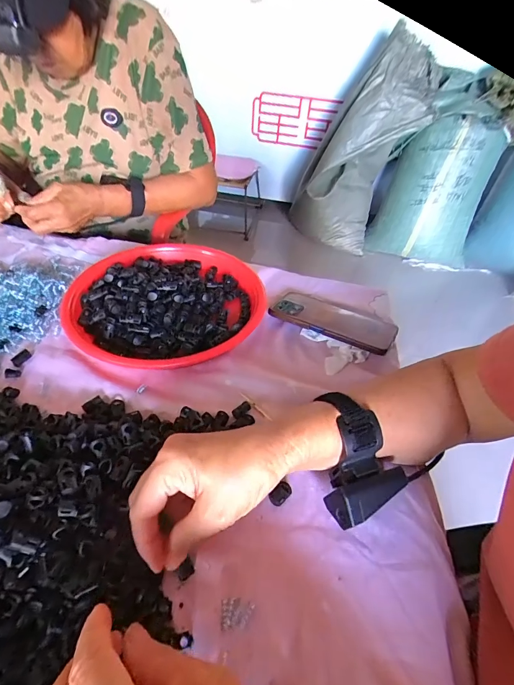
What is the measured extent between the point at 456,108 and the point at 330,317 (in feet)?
4.31

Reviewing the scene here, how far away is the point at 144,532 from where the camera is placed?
239 millimetres

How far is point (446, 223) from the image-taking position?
1434 millimetres

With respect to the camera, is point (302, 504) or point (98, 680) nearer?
point (98, 680)

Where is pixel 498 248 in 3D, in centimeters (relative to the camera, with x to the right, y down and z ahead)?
(99.9, -38.8, 144.4)

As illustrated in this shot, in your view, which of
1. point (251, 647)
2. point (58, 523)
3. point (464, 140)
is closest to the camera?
point (251, 647)

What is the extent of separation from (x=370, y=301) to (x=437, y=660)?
405mm

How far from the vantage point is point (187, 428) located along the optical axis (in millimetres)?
332

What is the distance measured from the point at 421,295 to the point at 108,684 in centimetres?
164.6

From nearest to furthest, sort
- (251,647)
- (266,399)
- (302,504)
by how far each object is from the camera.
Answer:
(251,647) < (302,504) < (266,399)

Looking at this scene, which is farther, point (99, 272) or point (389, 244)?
point (389, 244)

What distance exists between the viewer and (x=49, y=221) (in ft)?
1.87

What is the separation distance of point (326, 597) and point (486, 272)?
1.64 metres

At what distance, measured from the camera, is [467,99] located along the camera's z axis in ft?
4.21

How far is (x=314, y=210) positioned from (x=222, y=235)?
0.44 meters

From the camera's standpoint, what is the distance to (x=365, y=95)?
128.0 cm

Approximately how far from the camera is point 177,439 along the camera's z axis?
261mm

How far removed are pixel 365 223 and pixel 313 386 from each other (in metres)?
1.42

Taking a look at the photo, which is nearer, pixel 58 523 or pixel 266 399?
pixel 58 523

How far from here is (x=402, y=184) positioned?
139.7cm

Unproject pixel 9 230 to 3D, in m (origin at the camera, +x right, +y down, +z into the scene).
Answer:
(-0.427, -0.193, 0.603)

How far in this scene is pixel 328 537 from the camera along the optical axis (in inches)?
11.45

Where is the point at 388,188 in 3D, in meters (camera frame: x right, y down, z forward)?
(0.548, -0.641, 1.453)
